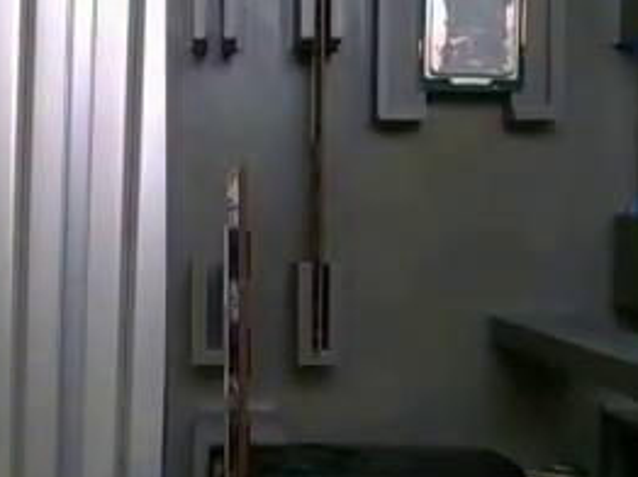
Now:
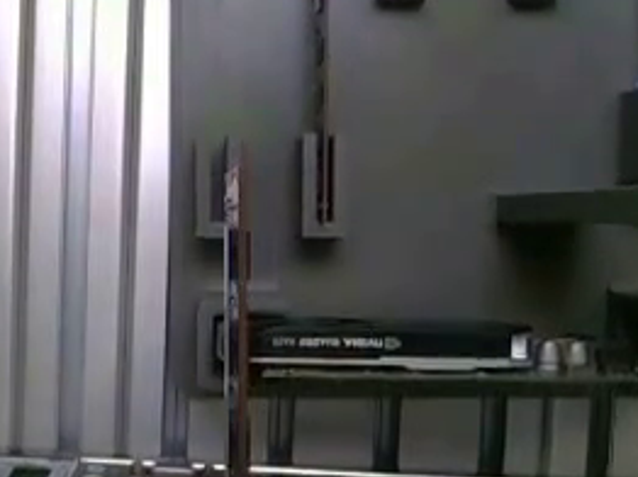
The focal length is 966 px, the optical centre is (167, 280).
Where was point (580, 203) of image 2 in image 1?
[573, 355]
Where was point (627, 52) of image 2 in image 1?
[621, 172]
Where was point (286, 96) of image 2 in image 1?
[282, 216]
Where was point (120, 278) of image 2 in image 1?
[117, 394]
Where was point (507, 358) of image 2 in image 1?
out of view
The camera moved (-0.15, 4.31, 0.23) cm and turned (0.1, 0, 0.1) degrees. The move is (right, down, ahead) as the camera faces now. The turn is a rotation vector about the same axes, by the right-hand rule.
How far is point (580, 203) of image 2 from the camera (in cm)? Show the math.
In image 1: (573, 355)
Lens distortion: small
With the camera's turn undone = (573, 355) rotated by (-0.1, 0, -0.1) degrees = (573, 356)
Shift in y = 356 − 203 = 153 px
Pixels from centre = 356 − 280 = 76 px
Depth = (focal length × move down − pixels from centre × move ahead) ÷ shift = (966 × 4.31 − 76 × 0.23) ÷ 153 = (4163.46 − 17.48) ÷ 153 = 4145.98 ÷ 153 = 27.1 cm
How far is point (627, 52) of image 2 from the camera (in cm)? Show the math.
In image 1: (621, 172)
Lens distortion: small
With the camera's turn undone = (621, 172) rotated by (-0.1, 0, -0.1) degrees = (621, 173)
Shift in y = 173 − 52 = 121 px
Pixels from centre = 173 − 280 = -107 px
Depth = (focal length × move down − pixels from centre × move ahead) ÷ shift = (966 × 4.31 − (-107) × 0.23) ÷ 121 = (4163.46 − (-24.61)) ÷ 121 = 4188.07 ÷ 121 = 34.6 cm
